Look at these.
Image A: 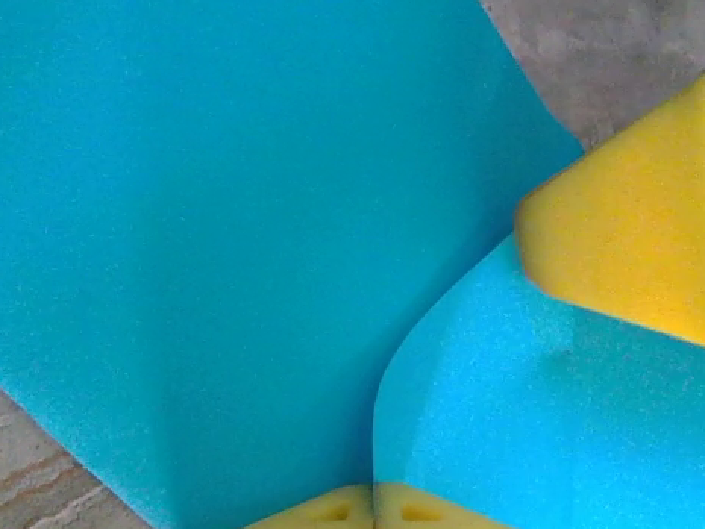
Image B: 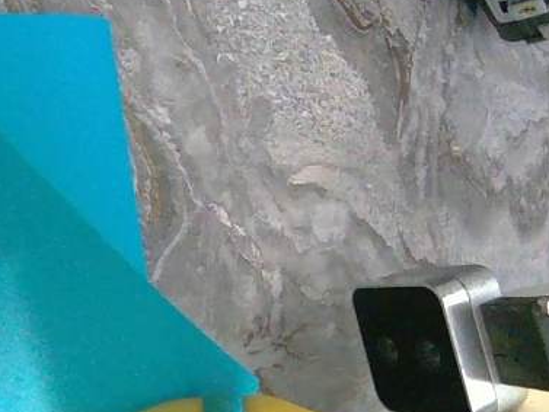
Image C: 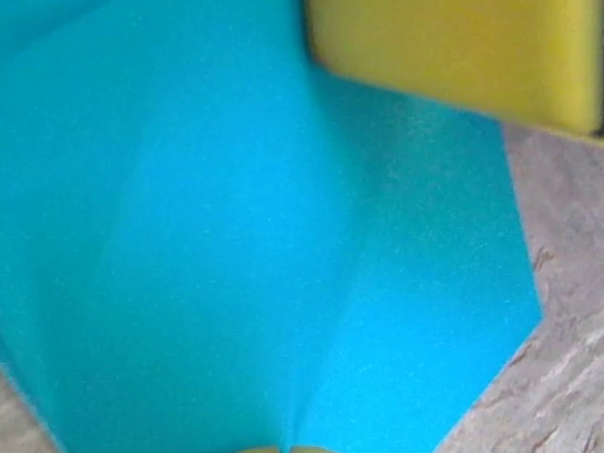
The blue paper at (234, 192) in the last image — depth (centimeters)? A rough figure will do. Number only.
8
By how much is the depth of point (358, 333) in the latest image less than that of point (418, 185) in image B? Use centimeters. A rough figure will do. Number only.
16
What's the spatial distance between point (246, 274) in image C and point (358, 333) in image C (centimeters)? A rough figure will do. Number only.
3
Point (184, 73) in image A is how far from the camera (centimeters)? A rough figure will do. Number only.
9
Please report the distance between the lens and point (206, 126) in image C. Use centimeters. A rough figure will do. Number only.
8
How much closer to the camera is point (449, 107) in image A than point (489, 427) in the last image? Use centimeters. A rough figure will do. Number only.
3
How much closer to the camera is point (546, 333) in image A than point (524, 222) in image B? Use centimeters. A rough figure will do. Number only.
29
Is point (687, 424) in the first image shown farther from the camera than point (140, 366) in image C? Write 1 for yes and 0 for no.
1
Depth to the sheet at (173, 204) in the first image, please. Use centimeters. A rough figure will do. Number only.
8
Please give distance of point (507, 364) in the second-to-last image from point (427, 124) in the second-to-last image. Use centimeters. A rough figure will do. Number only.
14
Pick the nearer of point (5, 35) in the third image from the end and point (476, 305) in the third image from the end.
point (5, 35) in the third image from the end
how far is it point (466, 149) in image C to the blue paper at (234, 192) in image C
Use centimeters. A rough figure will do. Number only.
5
